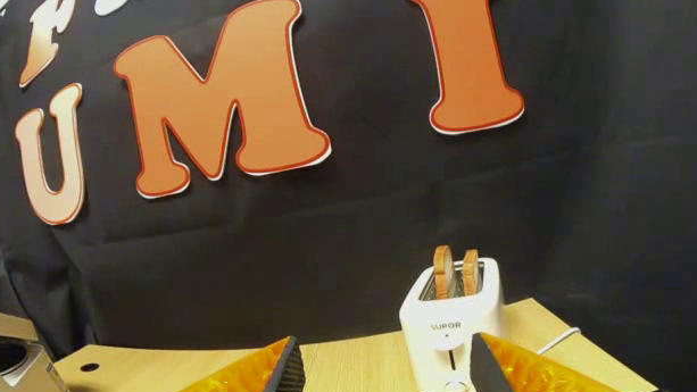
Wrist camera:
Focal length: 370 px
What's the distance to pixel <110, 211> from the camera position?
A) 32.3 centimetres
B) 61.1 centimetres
B
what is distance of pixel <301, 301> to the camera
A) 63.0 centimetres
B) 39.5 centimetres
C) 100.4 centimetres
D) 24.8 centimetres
A
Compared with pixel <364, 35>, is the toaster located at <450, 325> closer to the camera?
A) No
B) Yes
B
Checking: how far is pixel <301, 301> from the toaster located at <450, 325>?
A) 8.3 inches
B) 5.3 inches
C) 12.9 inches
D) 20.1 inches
C
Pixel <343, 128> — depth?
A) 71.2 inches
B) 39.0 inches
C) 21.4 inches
C
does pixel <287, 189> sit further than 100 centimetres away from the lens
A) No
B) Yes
A
